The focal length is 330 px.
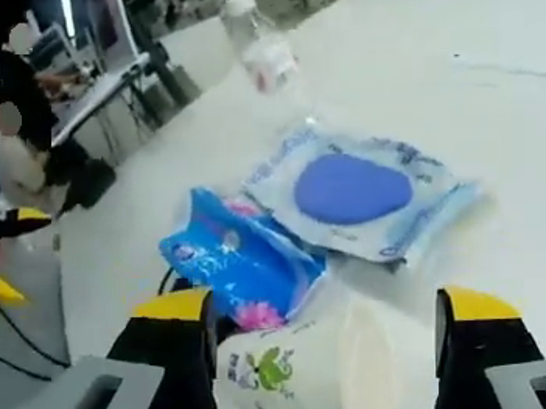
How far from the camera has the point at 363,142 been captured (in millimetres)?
301

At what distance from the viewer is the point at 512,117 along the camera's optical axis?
233 millimetres

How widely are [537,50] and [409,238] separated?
1.047ft

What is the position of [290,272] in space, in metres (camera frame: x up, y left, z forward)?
(-0.048, -0.011, 0.226)

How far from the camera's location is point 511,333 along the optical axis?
0.069 meters

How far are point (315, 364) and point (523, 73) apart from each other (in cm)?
34.7

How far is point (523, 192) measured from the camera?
0.188 meters

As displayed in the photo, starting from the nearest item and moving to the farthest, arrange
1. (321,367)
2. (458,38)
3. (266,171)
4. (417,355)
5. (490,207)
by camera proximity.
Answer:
(321,367) < (417,355) < (490,207) < (266,171) < (458,38)

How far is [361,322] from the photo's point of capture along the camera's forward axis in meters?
0.142

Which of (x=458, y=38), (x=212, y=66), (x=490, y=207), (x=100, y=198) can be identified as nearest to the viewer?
(x=490, y=207)

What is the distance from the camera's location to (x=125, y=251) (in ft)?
1.314

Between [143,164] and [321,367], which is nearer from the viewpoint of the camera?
[321,367]

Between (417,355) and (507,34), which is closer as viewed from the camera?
(417,355)

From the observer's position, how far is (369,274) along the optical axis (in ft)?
0.723

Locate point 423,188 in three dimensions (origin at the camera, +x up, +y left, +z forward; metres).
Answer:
(0.009, -0.111, 0.226)

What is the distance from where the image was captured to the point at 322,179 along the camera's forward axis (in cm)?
28.3

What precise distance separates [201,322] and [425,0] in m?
0.698

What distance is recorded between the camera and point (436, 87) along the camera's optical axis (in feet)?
1.045

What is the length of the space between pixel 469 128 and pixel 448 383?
0.259 m

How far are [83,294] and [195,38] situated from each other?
1.927 metres

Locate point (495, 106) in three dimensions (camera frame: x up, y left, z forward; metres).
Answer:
(0.088, -0.214, 0.254)

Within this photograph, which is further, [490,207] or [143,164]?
[143,164]

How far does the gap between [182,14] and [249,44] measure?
522.5cm
